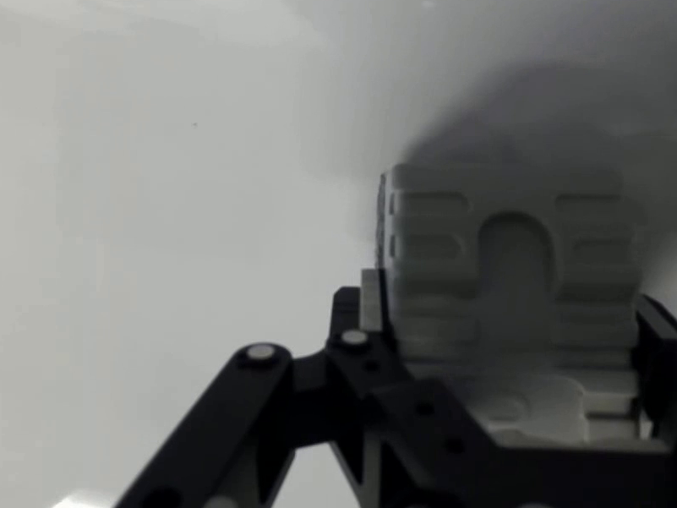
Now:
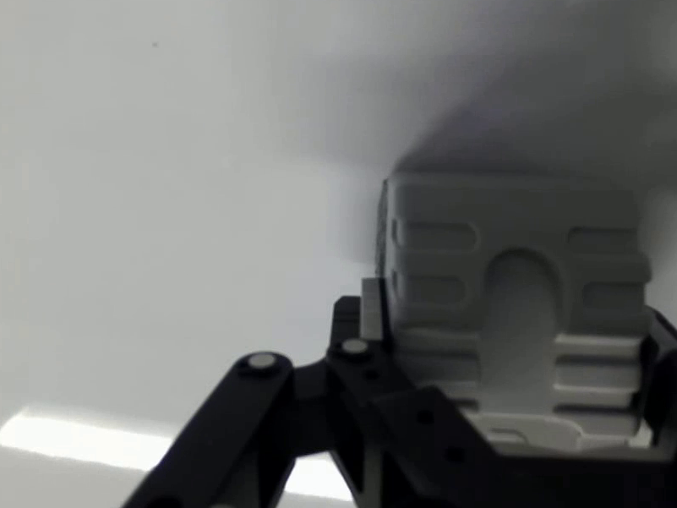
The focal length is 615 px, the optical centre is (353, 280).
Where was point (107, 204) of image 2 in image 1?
[136, 259]
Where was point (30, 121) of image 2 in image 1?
[81, 183]
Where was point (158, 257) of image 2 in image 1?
[175, 311]
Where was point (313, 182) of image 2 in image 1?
[318, 248]
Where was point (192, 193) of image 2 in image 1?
[209, 253]
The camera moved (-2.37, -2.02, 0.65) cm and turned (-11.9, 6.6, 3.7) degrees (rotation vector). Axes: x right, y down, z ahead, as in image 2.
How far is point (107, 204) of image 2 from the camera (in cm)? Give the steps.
Same point in image 1: (136, 259)
Lens distortion: small
With the camera's turn undone = (136, 259) rotated by (11.9, -6.6, -3.7) degrees = (40, 142)
Parallax in x = 40 - 107 = -67 px
Pixels from centre = 40 - 353 = -313 px
Depth = (focal length × move right - pixels from centre × move ahead) / parallax = (615 × (-2.37) - (-313) × 0.65) / (-67) = (-1457.55 - (-203.45)) / (-67) = -1254.1 / (-67) = 18.7 cm
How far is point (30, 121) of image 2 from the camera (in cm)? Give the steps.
Same point in image 1: (81, 183)
Lens distortion: small
With the camera's turn undone = (81, 183) rotated by (11.9, -6.6, -3.7) degrees = (-38, 58)
Parallax in x = -38 - 30 = -68 px
Pixels from centre = -38 - 353 = -391 px
Depth = (focal length × move right - pixels from centre × move ahead) / parallax = (615 × (-2.37) - (-391) × 0.65) / (-68) = (-1457.55 - (-254.15)) / (-68) = -1203.4 / (-68) = 17.7 cm
